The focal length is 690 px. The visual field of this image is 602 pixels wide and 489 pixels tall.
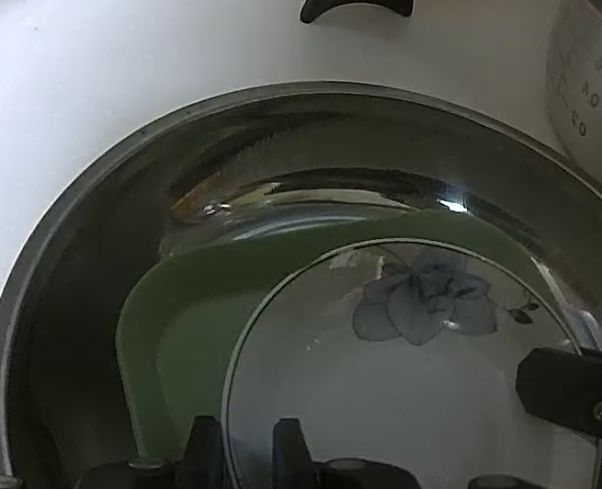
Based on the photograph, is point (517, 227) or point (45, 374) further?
point (517, 227)

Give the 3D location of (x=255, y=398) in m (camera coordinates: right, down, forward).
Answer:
(-0.011, 0.038, 0.167)

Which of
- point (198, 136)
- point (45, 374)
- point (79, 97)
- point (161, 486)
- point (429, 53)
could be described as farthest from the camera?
point (429, 53)

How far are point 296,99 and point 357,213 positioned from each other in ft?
0.134

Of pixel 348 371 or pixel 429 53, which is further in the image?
pixel 429 53

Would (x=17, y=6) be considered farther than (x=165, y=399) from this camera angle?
Yes

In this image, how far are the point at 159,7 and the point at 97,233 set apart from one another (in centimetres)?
16.2

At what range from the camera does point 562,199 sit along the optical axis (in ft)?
0.711

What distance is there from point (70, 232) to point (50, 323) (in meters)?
0.026

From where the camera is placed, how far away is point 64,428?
5.98 inches

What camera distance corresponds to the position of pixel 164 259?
191mm

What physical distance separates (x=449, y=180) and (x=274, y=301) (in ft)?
0.262

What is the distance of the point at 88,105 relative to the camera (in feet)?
0.827

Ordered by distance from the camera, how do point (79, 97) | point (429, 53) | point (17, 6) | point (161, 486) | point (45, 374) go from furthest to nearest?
point (429, 53)
point (17, 6)
point (79, 97)
point (45, 374)
point (161, 486)

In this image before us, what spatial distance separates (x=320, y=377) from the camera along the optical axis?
0.176 m

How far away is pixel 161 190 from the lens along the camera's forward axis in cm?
19.2

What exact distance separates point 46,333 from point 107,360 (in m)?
0.019

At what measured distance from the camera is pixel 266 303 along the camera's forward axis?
0.174m

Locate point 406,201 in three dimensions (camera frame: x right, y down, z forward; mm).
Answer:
(34, -14, 219)

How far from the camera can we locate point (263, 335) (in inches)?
6.82

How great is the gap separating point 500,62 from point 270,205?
0.178 metres

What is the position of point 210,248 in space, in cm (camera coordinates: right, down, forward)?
(-2.6, 0.1, 19.7)

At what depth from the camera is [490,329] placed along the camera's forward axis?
187 mm
